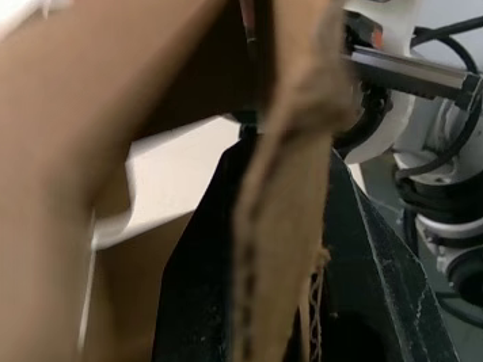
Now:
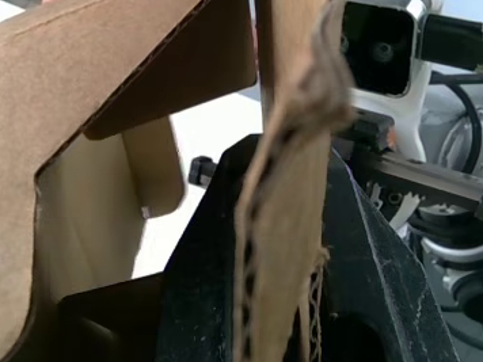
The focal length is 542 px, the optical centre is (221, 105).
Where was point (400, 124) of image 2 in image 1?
moved
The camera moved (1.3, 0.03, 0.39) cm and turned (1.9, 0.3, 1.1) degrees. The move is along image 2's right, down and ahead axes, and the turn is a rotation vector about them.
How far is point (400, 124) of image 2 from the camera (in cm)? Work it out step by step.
In image 1: it moved, so can't triangulate
Depth ~ 20.7 cm
